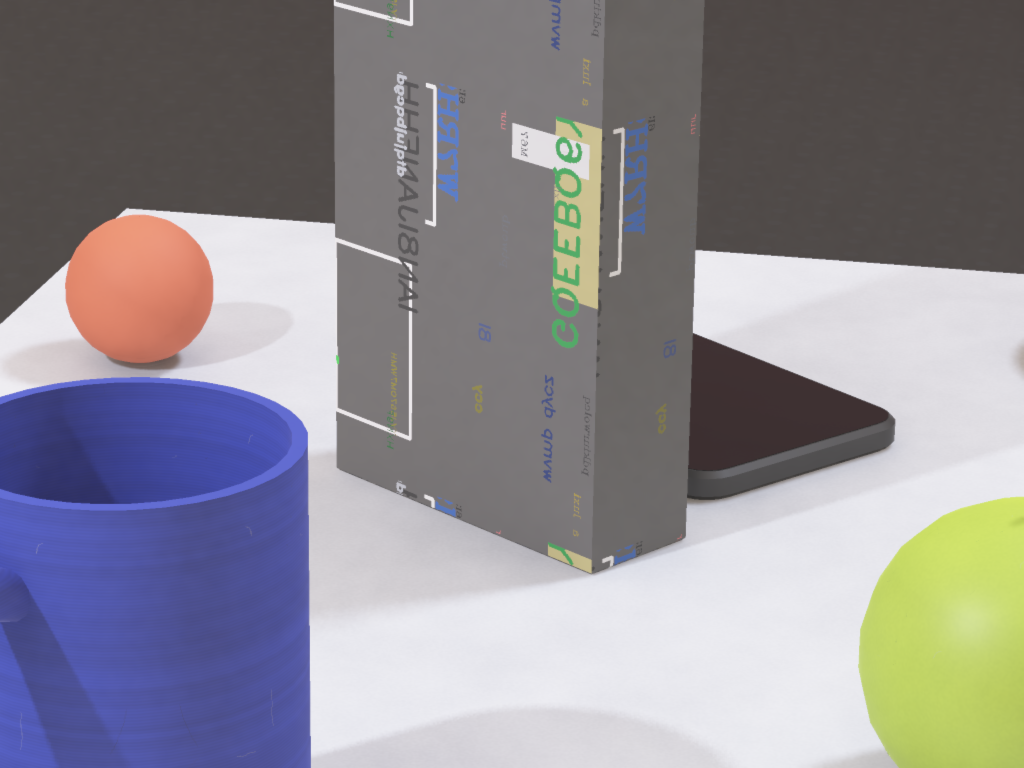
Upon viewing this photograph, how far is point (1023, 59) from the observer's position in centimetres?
384.3

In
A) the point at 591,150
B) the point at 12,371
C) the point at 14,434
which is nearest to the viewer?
the point at 14,434

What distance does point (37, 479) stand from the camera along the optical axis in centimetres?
62.8

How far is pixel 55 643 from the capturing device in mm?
577

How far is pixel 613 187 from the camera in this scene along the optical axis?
753 mm

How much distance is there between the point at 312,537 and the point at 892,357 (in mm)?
215

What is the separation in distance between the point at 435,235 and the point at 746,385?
13.1 centimetres

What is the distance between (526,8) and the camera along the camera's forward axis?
0.75 metres

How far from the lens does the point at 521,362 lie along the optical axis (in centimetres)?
78.5

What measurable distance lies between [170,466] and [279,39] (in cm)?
328.8

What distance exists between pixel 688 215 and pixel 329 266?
259 mm

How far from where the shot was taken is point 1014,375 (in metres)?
0.93

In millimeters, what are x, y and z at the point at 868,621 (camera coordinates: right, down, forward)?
(74, 49, 661)

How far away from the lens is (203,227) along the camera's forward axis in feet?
3.44

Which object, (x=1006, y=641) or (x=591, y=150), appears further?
(x=591, y=150)

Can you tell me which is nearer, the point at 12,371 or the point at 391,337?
the point at 391,337

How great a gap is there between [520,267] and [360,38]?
0.07 meters

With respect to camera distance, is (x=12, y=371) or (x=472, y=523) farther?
(x=12, y=371)

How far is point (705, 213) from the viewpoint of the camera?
322.9 cm

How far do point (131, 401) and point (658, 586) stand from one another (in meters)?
0.19

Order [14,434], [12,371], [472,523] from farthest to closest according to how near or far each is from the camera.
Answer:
[12,371]
[472,523]
[14,434]

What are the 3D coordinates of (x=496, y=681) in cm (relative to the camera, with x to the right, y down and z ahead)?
(-0.4, 6.8, 72.7)

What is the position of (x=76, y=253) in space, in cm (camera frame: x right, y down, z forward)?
(-12.5, -3.7, 91.3)
